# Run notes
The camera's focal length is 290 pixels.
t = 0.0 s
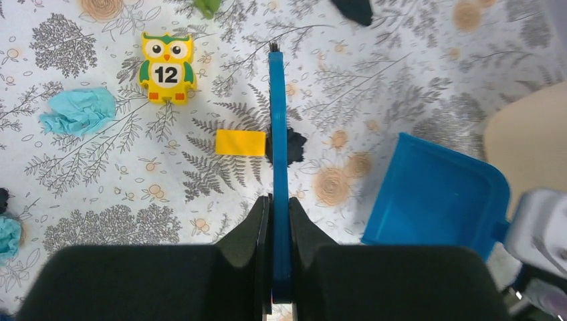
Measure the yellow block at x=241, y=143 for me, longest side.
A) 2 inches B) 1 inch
A
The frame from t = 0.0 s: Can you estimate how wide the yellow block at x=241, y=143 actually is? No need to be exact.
1 inch
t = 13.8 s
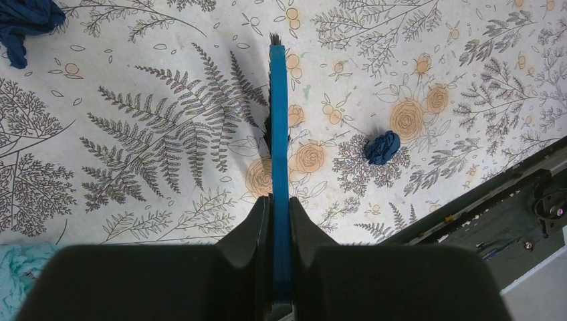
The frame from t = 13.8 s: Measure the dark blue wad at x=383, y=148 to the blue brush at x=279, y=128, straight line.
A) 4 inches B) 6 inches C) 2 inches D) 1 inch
B
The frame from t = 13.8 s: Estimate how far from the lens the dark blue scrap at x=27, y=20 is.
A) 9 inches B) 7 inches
B
